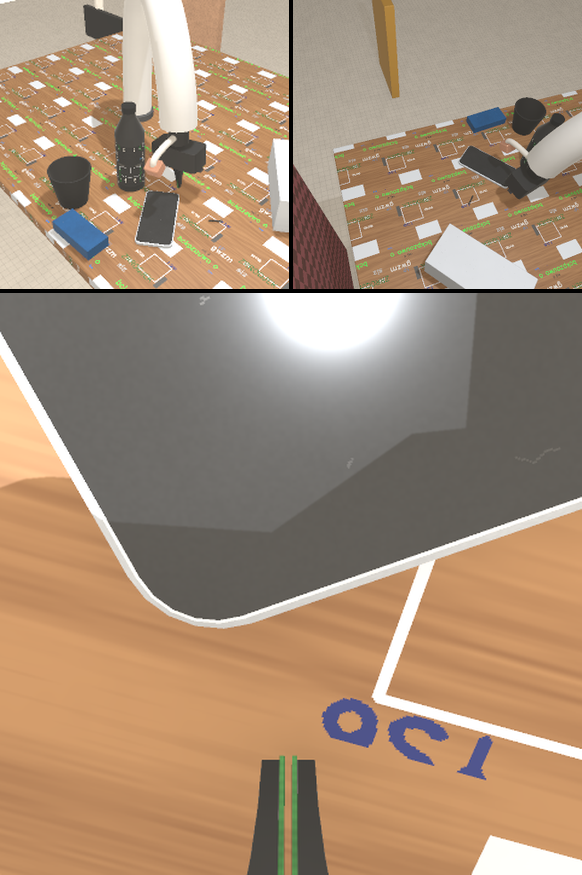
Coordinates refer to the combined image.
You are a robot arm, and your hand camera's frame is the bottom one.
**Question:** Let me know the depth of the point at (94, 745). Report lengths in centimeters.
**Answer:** 12.5 centimeters

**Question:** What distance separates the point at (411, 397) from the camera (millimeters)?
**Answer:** 91 millimeters

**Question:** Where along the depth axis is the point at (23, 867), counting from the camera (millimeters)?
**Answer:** 136 millimeters

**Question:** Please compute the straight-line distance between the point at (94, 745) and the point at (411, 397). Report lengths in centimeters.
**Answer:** 6.3 centimeters

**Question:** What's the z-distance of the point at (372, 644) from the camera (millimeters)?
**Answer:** 113 millimeters

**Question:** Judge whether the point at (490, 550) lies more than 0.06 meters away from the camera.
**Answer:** Yep

